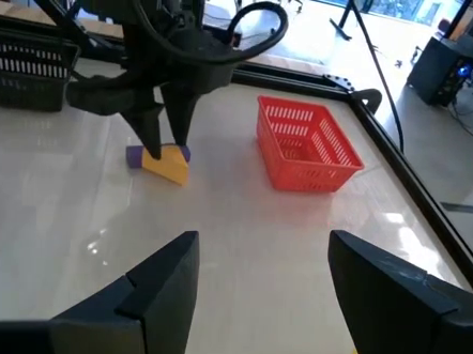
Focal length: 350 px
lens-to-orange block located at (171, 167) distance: 39.9cm
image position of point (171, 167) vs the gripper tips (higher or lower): higher
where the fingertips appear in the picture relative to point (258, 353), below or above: above
